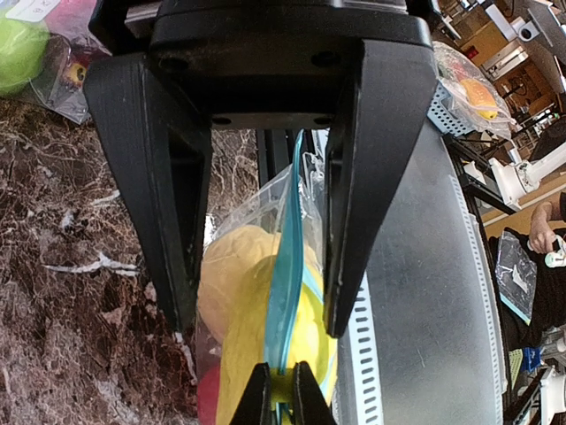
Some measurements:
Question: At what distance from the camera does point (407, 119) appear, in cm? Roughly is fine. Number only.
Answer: 6

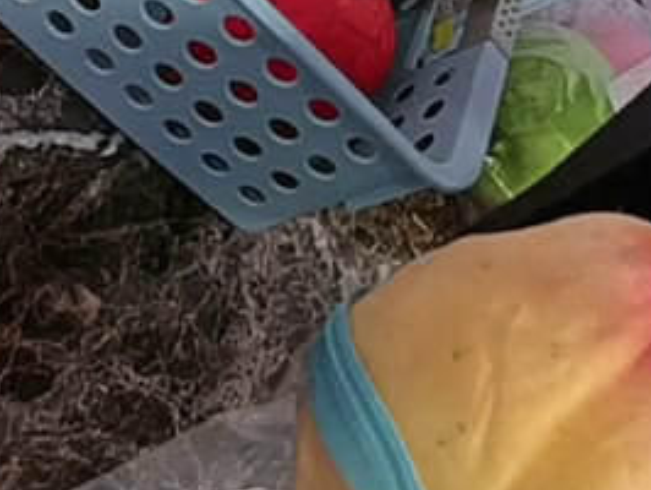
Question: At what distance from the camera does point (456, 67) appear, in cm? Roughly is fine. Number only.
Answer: 25

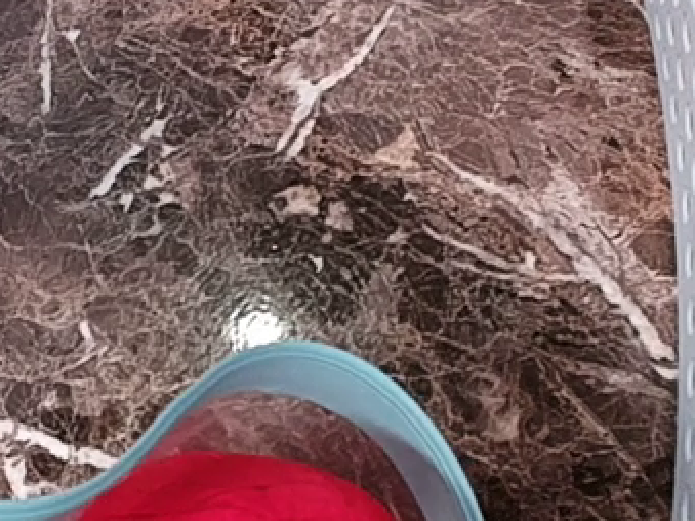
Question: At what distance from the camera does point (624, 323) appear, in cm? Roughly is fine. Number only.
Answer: 19

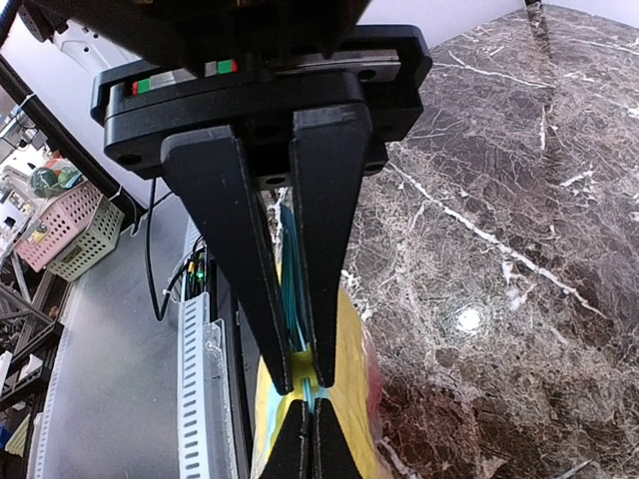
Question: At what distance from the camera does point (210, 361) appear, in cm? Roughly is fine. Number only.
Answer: 32

